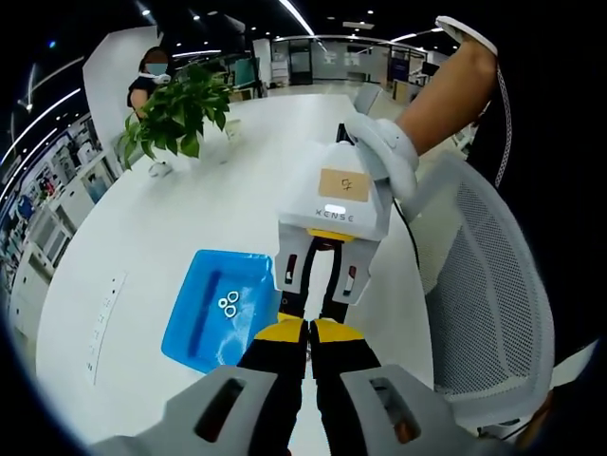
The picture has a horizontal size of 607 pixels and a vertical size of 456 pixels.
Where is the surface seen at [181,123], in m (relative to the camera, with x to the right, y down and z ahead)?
(-0.290, -0.243, 0.348)

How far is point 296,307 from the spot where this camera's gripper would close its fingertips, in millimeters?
56

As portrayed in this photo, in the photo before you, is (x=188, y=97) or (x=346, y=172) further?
(x=188, y=97)

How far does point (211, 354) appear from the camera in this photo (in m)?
0.209

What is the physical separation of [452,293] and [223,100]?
0.692m

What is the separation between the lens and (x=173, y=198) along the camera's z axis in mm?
464

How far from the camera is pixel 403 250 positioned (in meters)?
0.317

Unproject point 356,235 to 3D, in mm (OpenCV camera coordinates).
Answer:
(26, 4, 105)

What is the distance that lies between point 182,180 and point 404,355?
69.1 cm

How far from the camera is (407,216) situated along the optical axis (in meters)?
0.385

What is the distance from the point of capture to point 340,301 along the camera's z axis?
0.164m

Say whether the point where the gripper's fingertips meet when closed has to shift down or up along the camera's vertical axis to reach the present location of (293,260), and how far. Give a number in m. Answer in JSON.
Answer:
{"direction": "up", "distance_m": 0.031}

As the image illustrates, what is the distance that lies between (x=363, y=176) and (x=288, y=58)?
6873 mm

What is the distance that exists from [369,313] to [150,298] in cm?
37.0

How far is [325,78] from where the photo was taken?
4.932m

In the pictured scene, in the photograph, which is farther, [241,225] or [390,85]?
[390,85]

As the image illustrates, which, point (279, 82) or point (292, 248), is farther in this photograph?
point (279, 82)

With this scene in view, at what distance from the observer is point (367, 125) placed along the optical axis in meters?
0.099

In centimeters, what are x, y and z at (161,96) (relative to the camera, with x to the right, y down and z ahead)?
(-42.9, -38.8, 37.3)

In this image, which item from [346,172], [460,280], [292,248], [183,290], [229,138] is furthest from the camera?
[229,138]

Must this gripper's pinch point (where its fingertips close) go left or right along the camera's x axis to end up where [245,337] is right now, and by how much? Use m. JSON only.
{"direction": "left", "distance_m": 0.086}

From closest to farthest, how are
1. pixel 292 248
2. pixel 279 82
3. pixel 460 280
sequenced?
1. pixel 292 248
2. pixel 460 280
3. pixel 279 82

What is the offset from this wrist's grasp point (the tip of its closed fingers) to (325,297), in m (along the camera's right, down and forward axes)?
(0.013, 0.004, 0.055)

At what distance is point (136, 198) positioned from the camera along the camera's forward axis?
1.626 ft

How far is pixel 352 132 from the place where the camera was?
4.26 inches

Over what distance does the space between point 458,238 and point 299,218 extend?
311 mm

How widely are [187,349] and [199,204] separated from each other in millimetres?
333
